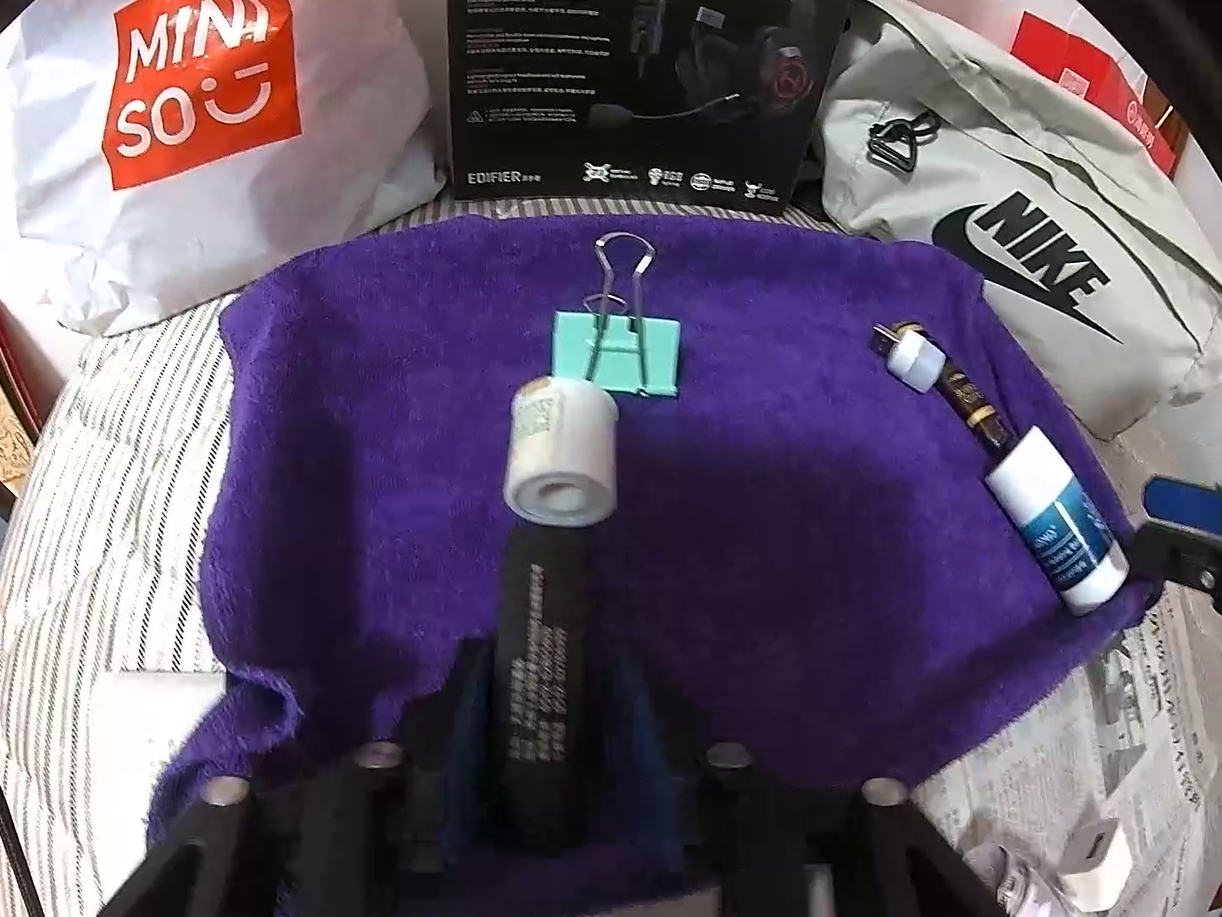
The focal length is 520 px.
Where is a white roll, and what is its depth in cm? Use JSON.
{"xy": [563, 466], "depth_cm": 12.6}
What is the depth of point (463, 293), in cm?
17.9
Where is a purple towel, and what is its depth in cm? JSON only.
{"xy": [808, 553], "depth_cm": 14.7}
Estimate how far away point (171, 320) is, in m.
0.20
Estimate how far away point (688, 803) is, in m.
0.07
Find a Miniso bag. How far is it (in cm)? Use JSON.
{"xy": [229, 136], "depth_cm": 12.6}
